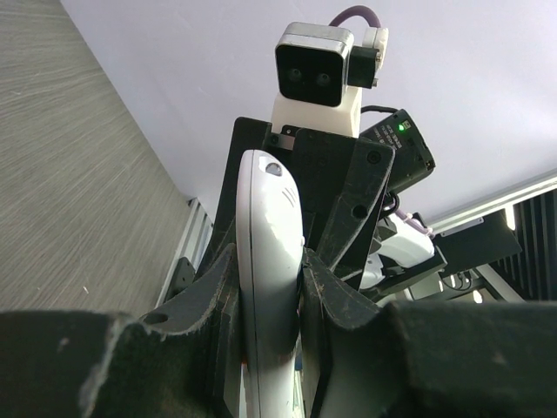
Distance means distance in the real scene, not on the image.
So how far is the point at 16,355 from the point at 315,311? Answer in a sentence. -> Going straight from the point at 16,355 to the point at 315,311 covers 6.0 cm.
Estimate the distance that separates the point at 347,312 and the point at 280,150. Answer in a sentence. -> The straight-line distance between the point at 347,312 and the point at 280,150 is 15.3 cm.
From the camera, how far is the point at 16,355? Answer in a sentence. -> The distance from the camera to the point at 16,355 is 3.1 cm.
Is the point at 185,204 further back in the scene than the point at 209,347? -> Yes
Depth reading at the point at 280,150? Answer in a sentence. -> From the viewpoint of this photo, the point at 280,150 is 21.6 cm away.
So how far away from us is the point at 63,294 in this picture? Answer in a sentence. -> The z-distance from the camera to the point at 63,294 is 31.9 cm.
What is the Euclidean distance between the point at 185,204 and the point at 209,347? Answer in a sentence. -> The 3D distance between the point at 185,204 and the point at 209,347 comes to 65.4 cm.
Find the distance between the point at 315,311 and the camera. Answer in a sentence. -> Looking through the camera, the point at 315,311 is about 8.0 cm away.
